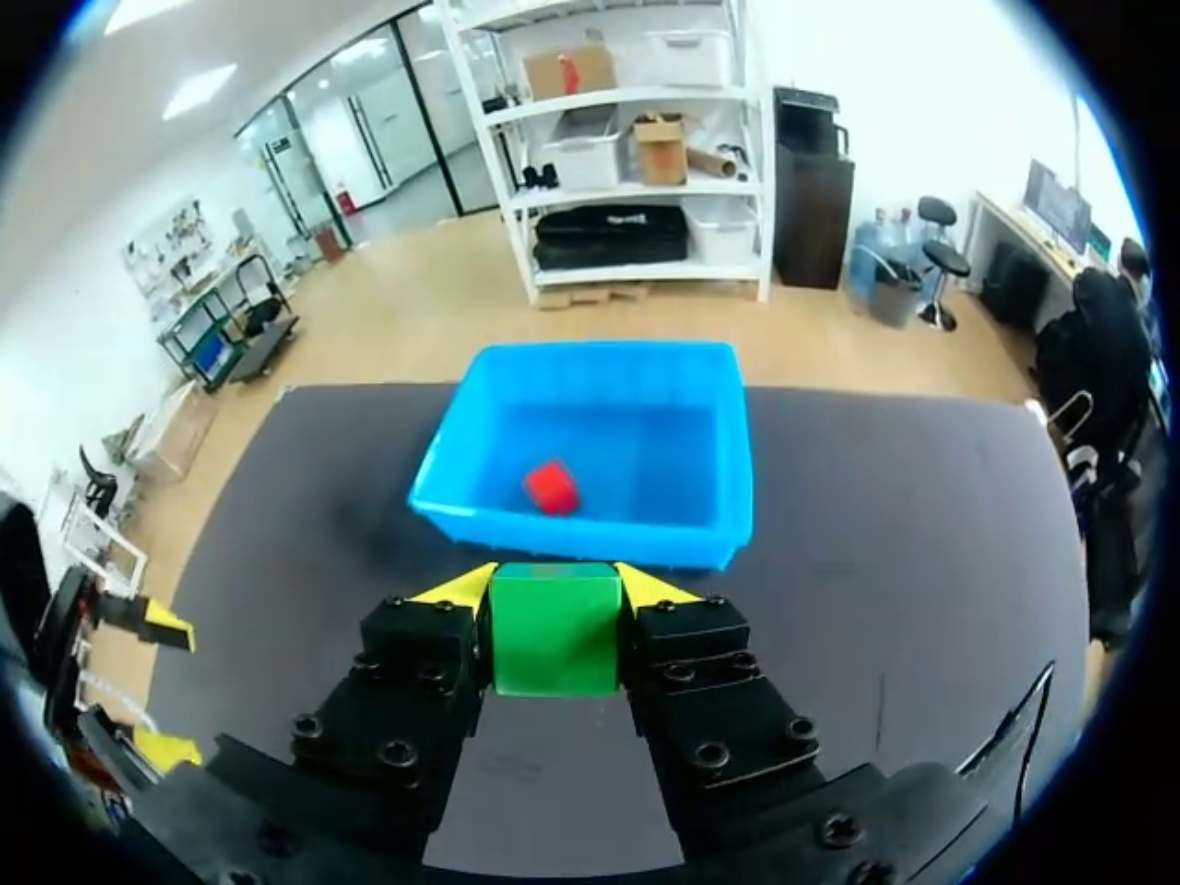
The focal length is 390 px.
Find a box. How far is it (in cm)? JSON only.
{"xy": [690, 531], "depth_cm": 20.8}
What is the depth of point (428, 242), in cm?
283.3
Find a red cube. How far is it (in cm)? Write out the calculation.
Pixel: (552, 489)
Edge pixels: (534, 502), (574, 479)
Apparent size = √((574 - 534)² + (502 - 479)²) = 46 px
True size ≈ 3.4 cm
Distance from the camera = focal length × true size / apparent size = 390 × 3.4 / 46 = 28.8 cm
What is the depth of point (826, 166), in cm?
108.3
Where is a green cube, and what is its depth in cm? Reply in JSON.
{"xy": [555, 627], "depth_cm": 8.5}
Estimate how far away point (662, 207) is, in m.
1.638
